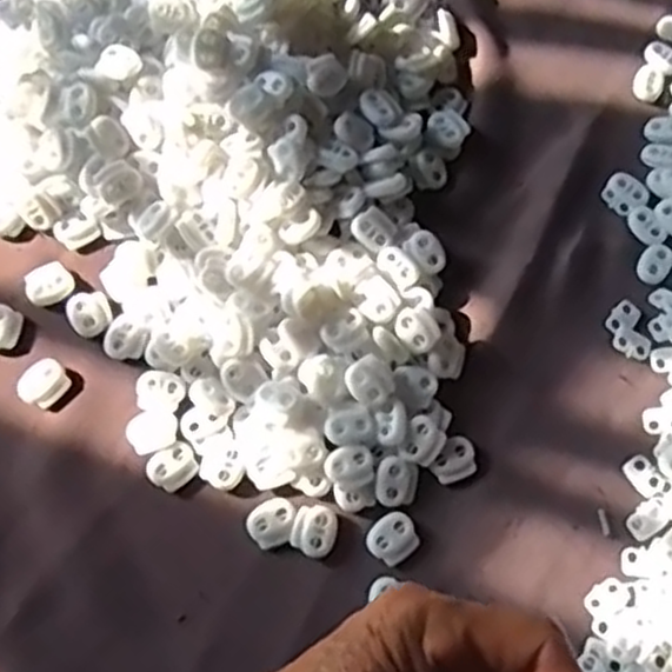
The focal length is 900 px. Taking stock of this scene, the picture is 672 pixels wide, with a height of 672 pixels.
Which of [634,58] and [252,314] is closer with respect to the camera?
[252,314]

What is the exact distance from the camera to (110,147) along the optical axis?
44.5cm

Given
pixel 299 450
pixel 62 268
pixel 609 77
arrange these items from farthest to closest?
pixel 609 77, pixel 62 268, pixel 299 450

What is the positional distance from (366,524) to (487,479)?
0.196 feet

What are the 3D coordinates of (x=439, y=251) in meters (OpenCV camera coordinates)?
(0.052, -0.042, 0.443)

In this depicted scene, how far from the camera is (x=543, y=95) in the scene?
1.601 feet

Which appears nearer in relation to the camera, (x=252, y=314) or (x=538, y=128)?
(x=252, y=314)

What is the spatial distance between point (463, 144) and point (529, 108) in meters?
0.047

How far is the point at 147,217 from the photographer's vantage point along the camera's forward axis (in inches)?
17.53

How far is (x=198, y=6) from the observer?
1.509 ft

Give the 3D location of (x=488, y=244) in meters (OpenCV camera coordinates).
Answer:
(0.078, -0.047, 0.455)

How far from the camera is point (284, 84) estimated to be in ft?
1.460

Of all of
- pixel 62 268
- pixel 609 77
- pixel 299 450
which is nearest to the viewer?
pixel 299 450

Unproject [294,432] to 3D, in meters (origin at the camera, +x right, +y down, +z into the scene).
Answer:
(-0.018, 0.043, 0.406)

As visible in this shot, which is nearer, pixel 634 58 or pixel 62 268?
pixel 62 268

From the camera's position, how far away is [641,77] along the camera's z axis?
0.489 m

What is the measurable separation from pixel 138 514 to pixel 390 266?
0.540ft

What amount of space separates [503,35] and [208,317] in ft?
0.770

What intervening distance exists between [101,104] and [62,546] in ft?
0.715

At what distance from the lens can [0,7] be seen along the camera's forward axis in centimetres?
49.7

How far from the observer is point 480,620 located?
267mm

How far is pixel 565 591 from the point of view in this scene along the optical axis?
39.7cm

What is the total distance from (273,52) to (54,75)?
0.375 ft
